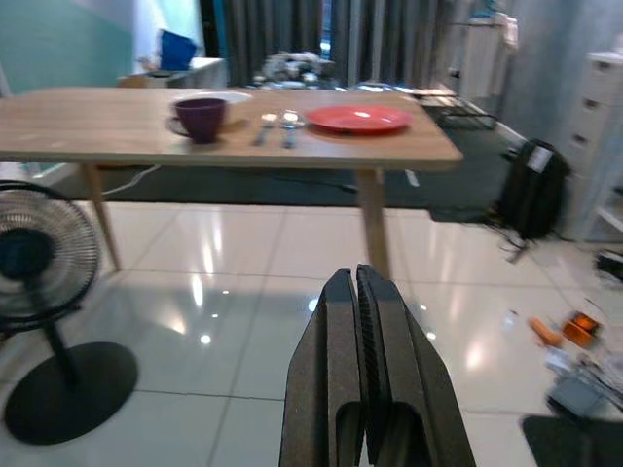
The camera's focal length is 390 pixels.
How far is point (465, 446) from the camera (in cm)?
6.3
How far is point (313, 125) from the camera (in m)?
0.748
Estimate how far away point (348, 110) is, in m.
0.821
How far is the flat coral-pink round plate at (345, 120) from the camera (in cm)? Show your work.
Actual size ≈ 19.3 cm
Edge pixels: (308, 120), (411, 120)
Apparent size = 411 − 308 = 103 px
Depth = focal length × actual size ÷ apparent size = 390 × 19.3 ÷ 103 = 73.1 cm
